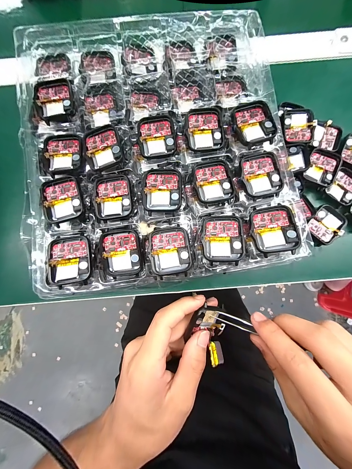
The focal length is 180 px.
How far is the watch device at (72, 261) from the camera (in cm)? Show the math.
Edges: (69, 236), (69, 284)
Actual size ≈ 4.4 cm
Apparent size = 284 − 236 = 48 px
Distance = focal length × actual size / apparent size = 180 × 4.4 / 48 = 16.5 cm
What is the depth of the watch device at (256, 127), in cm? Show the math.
Edges: (249, 103), (259, 144)
Actual size ≈ 4.3 cm
Apparent size = √((259 − 249)² + (144 − 103)²) = 42 px
Distance = focal length × actual size / apparent size = 180 × 4.3 / 42 = 18.4 cm
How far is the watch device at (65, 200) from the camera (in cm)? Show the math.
Edges: (57, 179), (68, 220)
Actual size ≈ 4.2 cm
Apparent size = √((68 − 57)² + (220 − 179)²) = 42 px
Distance = focal length × actual size / apparent size = 180 × 4.2 / 42 = 18.0 cm
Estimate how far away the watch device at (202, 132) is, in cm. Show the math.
Edges: (204, 108), (204, 151)
Actual size ≈ 4.4 cm
Apparent size = 151 − 108 = 43 px
Distance = focal length × actual size / apparent size = 180 × 4.4 / 43 = 18.4 cm
